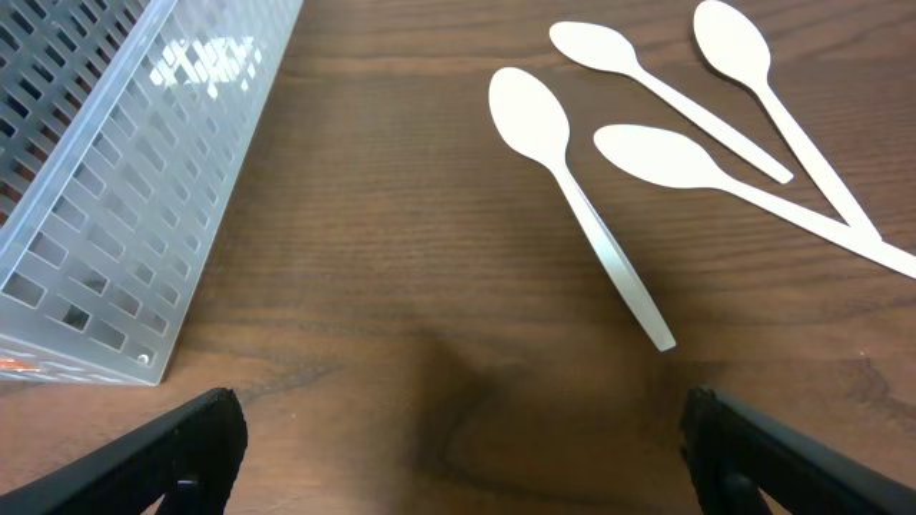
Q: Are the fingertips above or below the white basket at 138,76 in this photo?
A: below
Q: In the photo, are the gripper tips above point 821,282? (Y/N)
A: N
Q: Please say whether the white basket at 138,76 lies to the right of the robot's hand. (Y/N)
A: N
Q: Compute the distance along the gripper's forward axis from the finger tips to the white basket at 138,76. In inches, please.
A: 4.6
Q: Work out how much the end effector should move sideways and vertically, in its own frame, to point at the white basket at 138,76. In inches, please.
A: 4.8 left / 2.4 up
